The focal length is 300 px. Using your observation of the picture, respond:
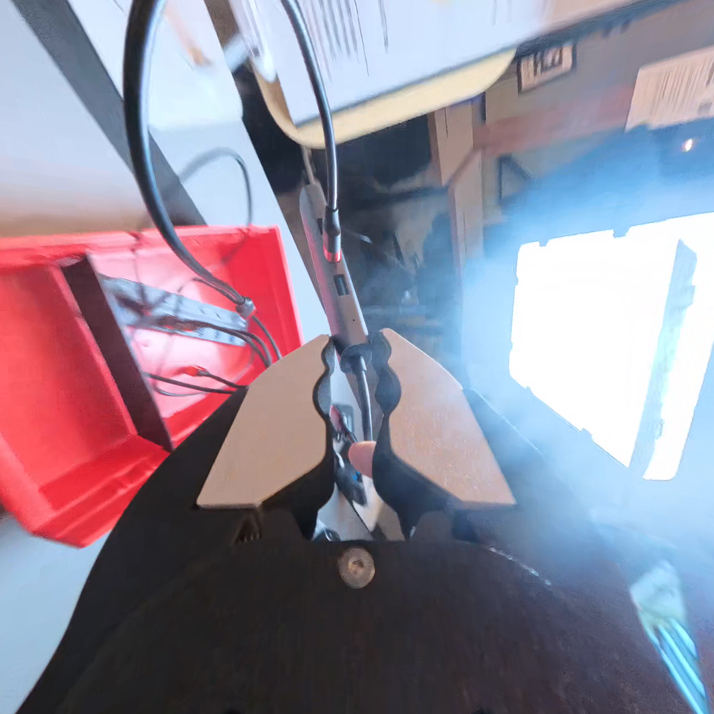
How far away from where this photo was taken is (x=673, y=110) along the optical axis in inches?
61.52

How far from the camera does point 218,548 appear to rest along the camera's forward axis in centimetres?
5.6

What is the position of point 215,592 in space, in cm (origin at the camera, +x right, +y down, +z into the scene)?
(-2.2, 3.7, 4.7)

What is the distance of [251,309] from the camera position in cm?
23.7

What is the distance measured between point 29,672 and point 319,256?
1.516ft

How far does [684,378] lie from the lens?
0.22 m

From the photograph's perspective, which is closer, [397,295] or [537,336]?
[537,336]

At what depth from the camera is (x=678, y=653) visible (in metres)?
2.86

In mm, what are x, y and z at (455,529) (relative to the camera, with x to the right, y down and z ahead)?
(21, 37, 64)

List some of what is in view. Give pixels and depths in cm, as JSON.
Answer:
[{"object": "red plastic bin", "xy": [116, 347], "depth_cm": 27.3}, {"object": "red-ringed plug", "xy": [331, 235], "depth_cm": 14.2}, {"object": "slim grey metal USB hub", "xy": [340, 286], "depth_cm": 14.3}]

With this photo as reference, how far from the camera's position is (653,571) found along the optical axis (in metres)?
2.22

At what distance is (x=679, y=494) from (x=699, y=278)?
17.3cm

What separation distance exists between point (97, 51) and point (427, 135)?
1679 millimetres

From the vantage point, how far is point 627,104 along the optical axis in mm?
1676

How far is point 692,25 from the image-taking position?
1511 mm

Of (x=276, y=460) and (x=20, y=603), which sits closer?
(x=276, y=460)

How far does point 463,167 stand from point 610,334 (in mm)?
1612

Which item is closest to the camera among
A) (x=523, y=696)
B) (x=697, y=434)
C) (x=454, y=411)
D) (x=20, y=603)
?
(x=523, y=696)
